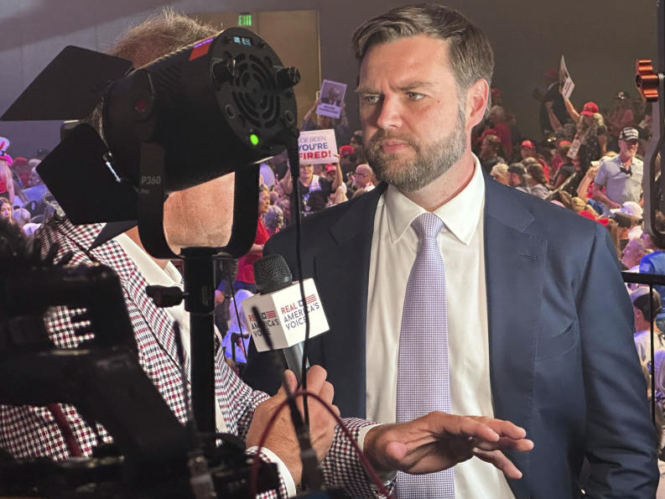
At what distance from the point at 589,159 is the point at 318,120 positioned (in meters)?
3.15

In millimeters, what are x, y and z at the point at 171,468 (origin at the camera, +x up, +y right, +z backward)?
(-163, -120, -659)

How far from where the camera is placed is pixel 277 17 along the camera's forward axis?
1198 cm

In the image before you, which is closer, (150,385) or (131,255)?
(150,385)

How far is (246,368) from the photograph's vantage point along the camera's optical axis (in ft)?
7.72

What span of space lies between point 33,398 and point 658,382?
451 cm

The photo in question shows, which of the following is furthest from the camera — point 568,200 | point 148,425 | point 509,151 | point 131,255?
point 509,151

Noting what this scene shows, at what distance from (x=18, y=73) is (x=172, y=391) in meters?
11.9

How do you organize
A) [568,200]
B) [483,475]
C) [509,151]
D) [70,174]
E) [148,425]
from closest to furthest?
1. [148,425]
2. [70,174]
3. [483,475]
4. [568,200]
5. [509,151]

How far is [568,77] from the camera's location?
9653 millimetres

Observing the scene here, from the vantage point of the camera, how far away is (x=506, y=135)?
10.7 metres

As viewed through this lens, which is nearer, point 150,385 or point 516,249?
point 150,385

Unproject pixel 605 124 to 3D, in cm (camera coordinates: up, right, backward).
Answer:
(158, 345, -1118)

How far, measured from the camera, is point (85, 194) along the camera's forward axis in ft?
3.74

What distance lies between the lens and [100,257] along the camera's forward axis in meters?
1.36

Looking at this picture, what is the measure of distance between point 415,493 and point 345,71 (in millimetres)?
10506

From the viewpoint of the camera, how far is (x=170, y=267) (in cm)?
171

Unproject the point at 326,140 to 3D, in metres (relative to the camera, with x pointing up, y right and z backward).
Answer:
(0.91, -0.05, -7.38)

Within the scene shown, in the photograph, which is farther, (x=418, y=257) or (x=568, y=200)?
(x=568, y=200)

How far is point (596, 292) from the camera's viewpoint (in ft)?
7.06

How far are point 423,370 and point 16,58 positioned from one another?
11383 millimetres

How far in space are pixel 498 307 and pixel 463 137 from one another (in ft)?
1.64

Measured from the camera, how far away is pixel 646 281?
9.58 feet
